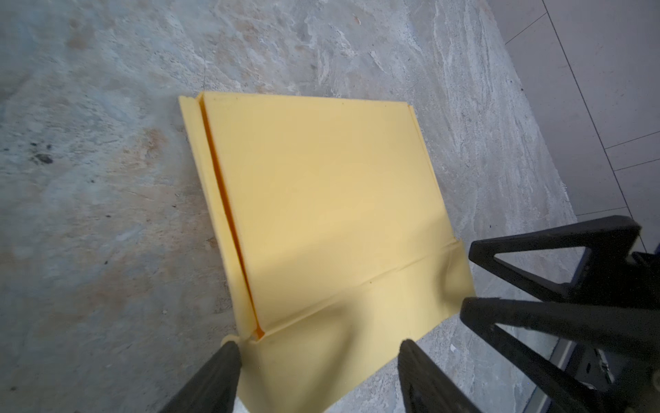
Comparing the spot at pixel [436, 144] and the spot at pixel [272, 247], the smaller distance from the camera belongs to the spot at pixel [272, 247].
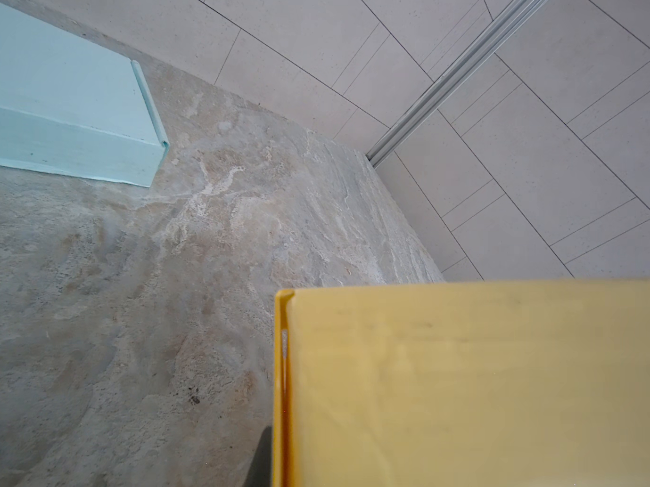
Comparing the spot at pixel [35, 92] and the spot at pixel [165, 206], the smaller distance from the camera belongs to the spot at pixel [35, 92].
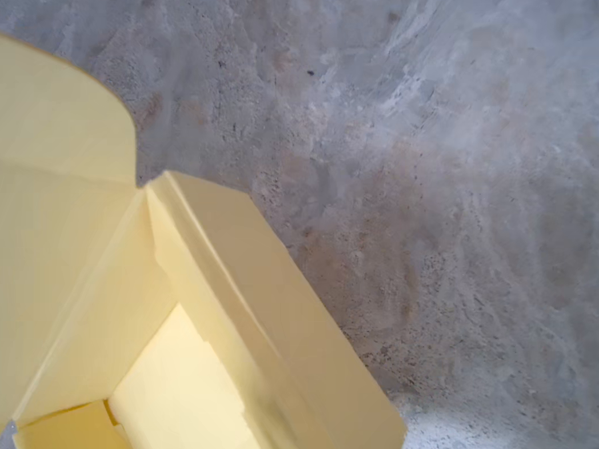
Comparing the spot at pixel [254, 388] and the spot at pixel [146, 382], the smaller distance from the camera belongs to the spot at pixel [254, 388].
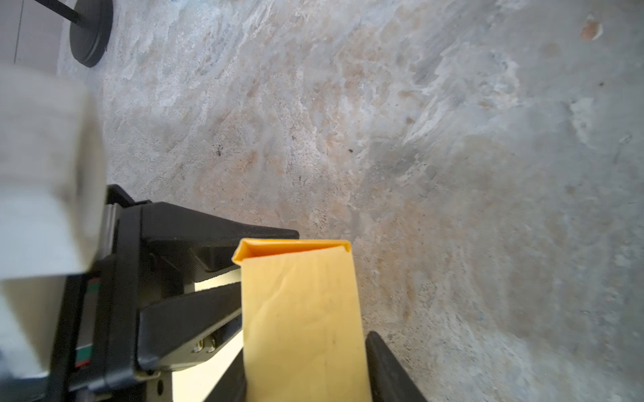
Comparing the spot at pixel [130, 136] and the spot at pixel [238, 367], the smaller distance from the camera belongs to the spot at pixel [238, 367].
